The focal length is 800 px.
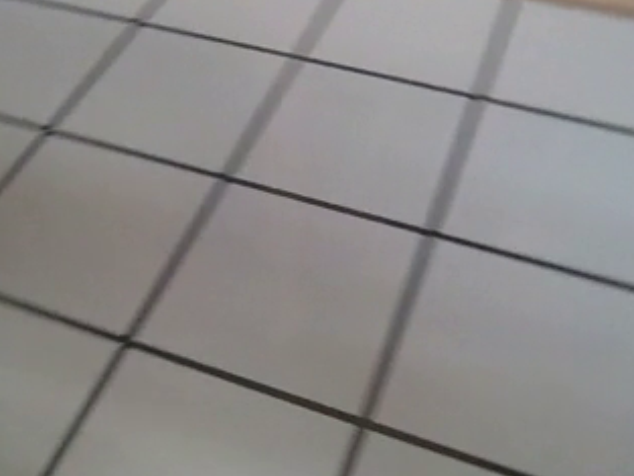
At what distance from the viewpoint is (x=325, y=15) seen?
472 mm

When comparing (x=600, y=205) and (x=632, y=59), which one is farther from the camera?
(x=632, y=59)

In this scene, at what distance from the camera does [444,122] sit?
412 millimetres

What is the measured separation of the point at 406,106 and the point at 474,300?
0.125 meters

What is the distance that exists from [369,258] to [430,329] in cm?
4.3

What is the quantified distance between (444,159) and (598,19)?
155mm

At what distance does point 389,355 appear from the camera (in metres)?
0.320

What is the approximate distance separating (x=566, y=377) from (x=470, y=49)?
0.209 metres

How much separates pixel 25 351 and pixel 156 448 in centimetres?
7.1

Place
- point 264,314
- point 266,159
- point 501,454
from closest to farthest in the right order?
point 501,454, point 264,314, point 266,159

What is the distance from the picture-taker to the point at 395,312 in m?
0.334

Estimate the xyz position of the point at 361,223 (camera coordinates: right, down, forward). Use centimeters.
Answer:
(2.0, -0.6, 36.6)

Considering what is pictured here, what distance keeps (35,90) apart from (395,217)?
208 mm

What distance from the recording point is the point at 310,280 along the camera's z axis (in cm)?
34.4

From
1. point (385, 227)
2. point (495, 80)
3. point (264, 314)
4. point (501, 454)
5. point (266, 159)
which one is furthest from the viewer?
point (495, 80)

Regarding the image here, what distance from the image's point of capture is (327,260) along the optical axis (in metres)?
0.351

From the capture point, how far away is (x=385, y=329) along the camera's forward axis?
0.329 meters

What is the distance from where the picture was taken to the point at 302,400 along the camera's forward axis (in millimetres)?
306

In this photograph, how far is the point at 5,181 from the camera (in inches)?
14.86

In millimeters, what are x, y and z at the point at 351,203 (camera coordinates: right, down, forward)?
(15, -16, 373)

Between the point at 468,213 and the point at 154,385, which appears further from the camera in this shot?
the point at 468,213

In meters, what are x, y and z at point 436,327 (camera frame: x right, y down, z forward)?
(0.048, 0.036, 0.330)

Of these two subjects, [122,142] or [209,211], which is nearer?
[209,211]
